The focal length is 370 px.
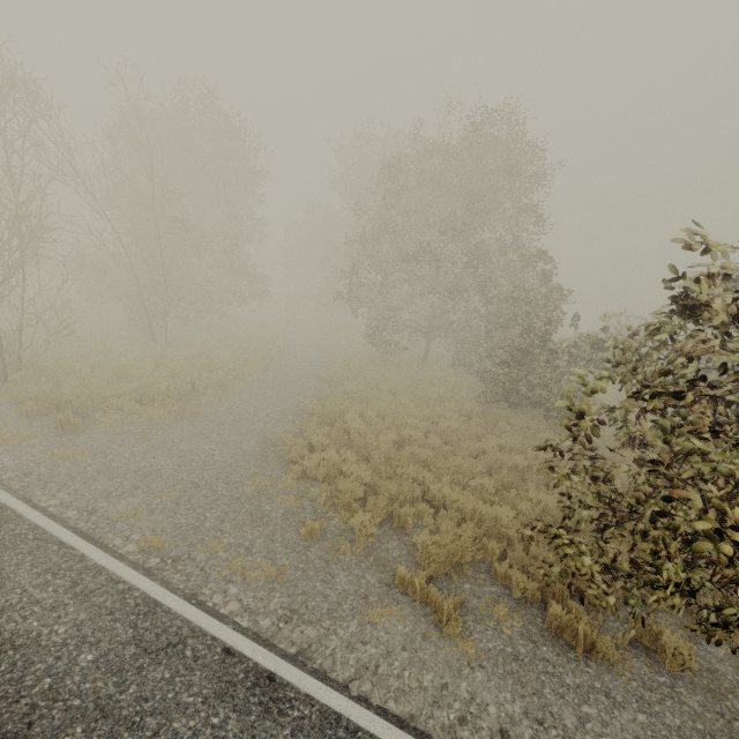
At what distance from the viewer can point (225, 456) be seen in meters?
8.59

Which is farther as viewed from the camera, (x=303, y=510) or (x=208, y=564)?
(x=303, y=510)

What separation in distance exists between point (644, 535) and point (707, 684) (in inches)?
134

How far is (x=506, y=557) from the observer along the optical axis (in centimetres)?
645

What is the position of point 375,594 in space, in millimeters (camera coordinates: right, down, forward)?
(90, 3198, 5262)

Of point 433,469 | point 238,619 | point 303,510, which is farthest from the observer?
point 433,469

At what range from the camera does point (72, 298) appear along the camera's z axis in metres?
29.0

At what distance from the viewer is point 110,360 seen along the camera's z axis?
1400cm

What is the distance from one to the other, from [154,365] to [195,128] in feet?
51.4

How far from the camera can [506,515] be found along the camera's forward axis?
6.86 m

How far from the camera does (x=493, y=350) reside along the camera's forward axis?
1620 cm

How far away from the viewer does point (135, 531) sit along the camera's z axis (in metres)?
5.86

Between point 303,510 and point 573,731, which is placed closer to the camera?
point 573,731

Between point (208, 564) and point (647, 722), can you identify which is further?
point (208, 564)

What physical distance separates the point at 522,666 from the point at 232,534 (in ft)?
14.8

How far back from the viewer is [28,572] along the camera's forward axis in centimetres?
468

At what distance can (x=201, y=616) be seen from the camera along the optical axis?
14.5 feet

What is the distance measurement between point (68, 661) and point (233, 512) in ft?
9.84

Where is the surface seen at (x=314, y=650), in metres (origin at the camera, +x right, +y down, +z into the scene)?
(-0.64, 3.29, 4.33)

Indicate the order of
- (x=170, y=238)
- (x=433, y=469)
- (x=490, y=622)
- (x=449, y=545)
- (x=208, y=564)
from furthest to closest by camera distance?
(x=170, y=238) > (x=433, y=469) > (x=449, y=545) > (x=208, y=564) > (x=490, y=622)

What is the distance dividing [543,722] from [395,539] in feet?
9.82

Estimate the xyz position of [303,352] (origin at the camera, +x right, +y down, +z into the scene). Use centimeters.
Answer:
(-396, -100, 2202)

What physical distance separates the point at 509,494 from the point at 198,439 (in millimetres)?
7568
